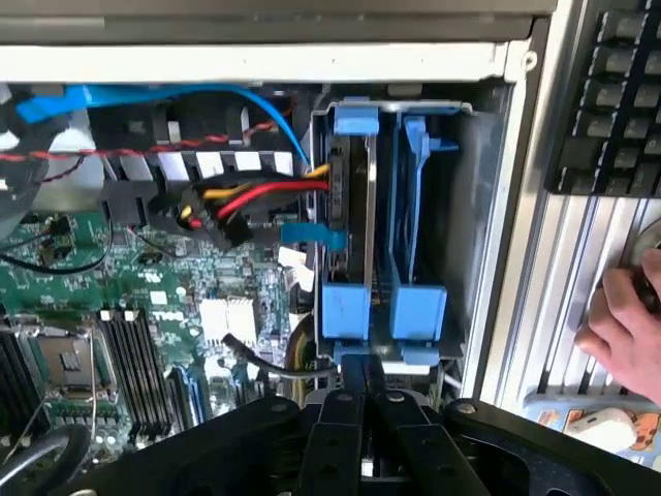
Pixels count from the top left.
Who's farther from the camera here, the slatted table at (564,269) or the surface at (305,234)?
slatted table at (564,269)
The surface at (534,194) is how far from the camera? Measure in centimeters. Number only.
31.5
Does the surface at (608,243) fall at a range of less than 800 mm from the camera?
yes
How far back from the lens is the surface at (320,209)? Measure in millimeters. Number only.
173
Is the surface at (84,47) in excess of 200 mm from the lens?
no
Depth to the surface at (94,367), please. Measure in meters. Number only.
0.375
